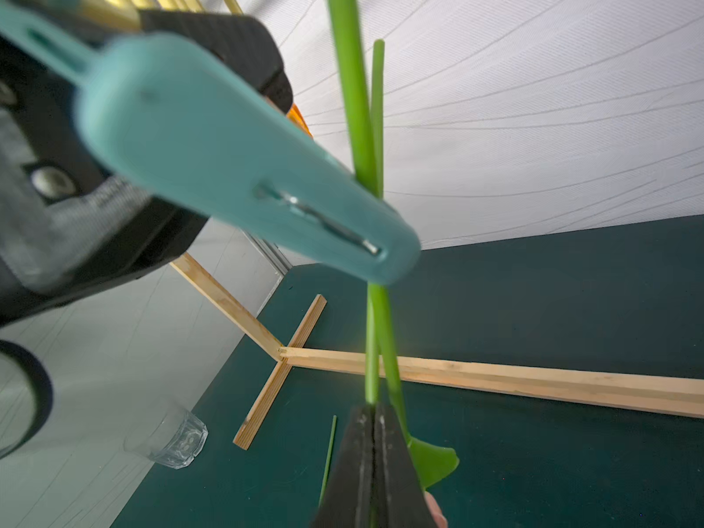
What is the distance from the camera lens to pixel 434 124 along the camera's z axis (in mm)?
459

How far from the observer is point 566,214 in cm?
44.3

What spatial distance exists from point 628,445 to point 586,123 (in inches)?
13.53

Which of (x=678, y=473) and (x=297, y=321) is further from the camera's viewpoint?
(x=297, y=321)

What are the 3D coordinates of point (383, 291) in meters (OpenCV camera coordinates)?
(0.010, 0.008, 0.094)

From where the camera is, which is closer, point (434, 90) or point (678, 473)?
point (678, 473)

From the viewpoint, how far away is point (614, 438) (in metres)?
0.257

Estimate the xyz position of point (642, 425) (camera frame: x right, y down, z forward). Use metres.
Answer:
(0.259, 0.134, 0.254)

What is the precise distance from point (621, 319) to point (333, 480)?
15.72 inches

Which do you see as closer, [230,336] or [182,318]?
[182,318]

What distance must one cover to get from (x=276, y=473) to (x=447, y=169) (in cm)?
49.9

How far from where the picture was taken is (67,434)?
1.705 ft

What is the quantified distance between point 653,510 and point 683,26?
0.420 metres

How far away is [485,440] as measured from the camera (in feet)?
1.013

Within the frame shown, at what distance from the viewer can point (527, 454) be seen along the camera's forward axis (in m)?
0.283

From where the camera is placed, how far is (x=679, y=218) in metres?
0.370

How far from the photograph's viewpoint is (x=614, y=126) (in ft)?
1.157
